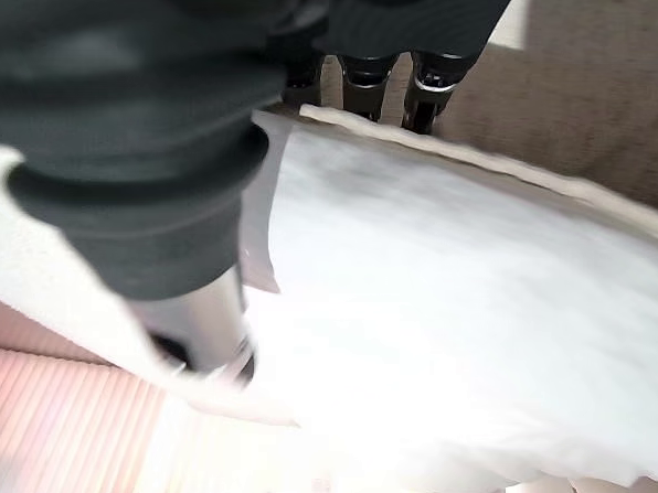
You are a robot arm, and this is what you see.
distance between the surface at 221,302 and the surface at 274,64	6cm.
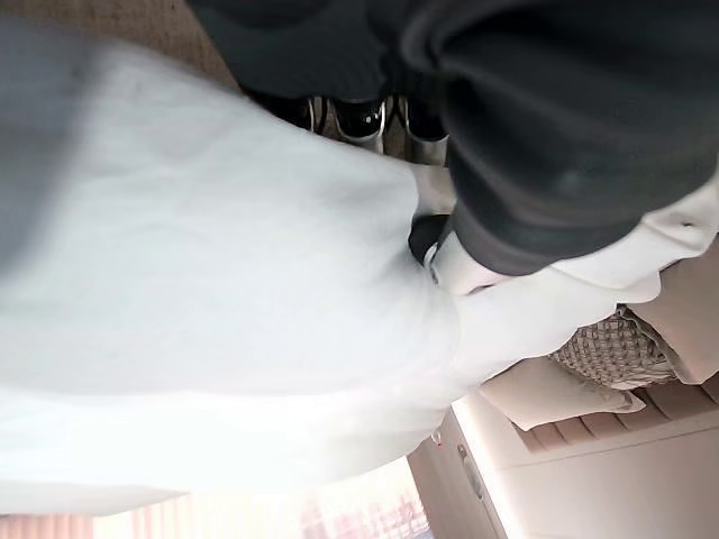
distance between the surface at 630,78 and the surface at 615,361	114cm.
